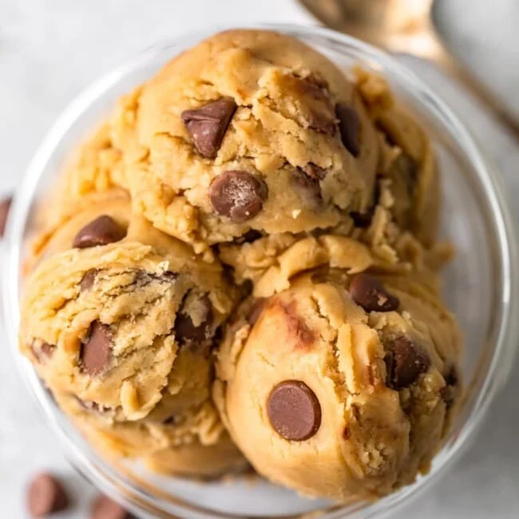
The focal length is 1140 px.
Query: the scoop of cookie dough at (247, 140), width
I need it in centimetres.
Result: about 4.6 cm
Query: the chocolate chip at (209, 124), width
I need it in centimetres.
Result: about 1.0 cm
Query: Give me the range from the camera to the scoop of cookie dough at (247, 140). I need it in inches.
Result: about 7.7 in
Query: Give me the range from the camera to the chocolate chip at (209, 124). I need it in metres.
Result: about 0.195 m
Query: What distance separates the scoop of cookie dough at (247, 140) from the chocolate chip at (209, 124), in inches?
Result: about 0.3 in
